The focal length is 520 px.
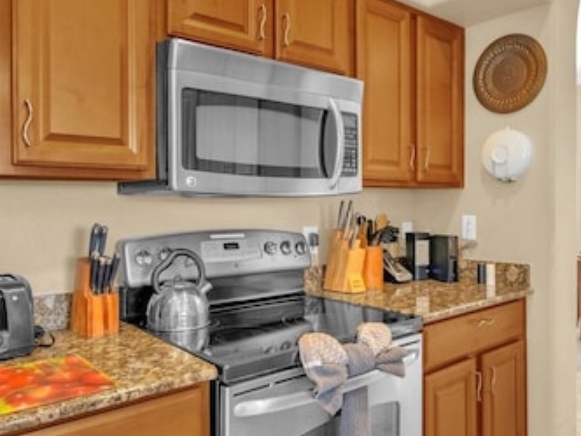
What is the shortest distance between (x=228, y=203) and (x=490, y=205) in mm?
1253

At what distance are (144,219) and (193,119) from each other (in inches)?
19.2

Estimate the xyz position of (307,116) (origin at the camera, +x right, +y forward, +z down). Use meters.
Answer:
(0.06, 1.86, -0.37)

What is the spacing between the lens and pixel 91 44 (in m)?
1.44

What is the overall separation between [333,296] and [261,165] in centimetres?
72

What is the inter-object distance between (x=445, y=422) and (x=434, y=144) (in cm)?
120

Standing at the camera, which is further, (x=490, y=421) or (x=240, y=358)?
(x=490, y=421)

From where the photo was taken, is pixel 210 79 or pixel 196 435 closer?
pixel 196 435

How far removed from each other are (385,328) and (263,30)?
3.51 feet

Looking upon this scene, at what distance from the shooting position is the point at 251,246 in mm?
2046

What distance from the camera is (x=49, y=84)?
138cm

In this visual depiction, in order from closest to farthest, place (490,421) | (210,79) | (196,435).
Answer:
(196,435)
(210,79)
(490,421)

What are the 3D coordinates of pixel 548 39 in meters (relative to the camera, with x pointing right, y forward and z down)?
(1.14, 2.23, -0.79)

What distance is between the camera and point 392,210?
2.70 m

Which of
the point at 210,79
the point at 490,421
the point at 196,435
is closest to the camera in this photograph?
the point at 196,435

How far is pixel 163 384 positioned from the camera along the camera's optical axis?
3.97 ft

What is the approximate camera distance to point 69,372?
49.8 inches

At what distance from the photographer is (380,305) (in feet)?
6.55

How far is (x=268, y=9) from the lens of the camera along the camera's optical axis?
1801mm

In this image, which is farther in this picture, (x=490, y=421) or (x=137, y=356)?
(x=490, y=421)

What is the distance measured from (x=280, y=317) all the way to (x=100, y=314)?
1.97ft

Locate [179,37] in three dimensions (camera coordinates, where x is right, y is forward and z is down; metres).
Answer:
(-0.34, 1.60, -0.56)

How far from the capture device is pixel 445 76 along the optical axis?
247 cm
